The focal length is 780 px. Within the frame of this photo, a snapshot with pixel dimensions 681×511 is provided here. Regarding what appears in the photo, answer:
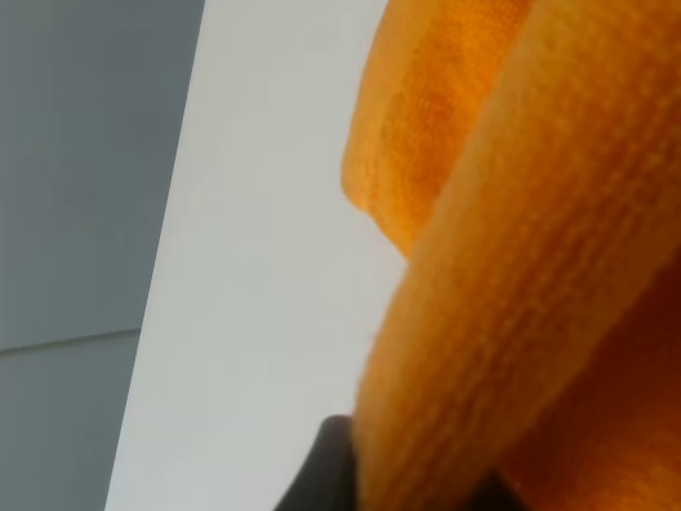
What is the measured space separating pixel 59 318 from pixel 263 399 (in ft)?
0.816

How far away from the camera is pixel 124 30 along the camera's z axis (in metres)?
0.408

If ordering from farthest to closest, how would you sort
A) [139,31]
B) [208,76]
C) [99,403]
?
1. [99,403]
2. [139,31]
3. [208,76]

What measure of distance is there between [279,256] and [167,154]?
230 mm

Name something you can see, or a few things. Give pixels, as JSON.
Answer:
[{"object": "towel", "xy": [559, 243]}]

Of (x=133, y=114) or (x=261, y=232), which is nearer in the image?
(x=261, y=232)

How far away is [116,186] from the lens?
1.467 ft

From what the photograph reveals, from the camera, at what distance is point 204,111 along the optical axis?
0.892 feet

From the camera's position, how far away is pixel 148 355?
319mm

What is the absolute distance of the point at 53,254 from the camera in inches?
17.54

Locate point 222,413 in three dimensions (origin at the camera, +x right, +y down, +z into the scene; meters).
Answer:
(-0.042, 0.056, 0.282)

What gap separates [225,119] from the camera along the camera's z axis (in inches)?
10.36

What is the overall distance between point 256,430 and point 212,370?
3.0cm

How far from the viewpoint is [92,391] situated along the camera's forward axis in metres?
0.511

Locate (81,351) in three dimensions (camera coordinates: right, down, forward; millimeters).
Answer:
(-160, 59, 490)

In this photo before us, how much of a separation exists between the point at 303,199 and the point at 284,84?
0.035 meters

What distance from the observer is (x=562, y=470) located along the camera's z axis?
0.393 ft

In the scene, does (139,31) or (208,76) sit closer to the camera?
(208,76)
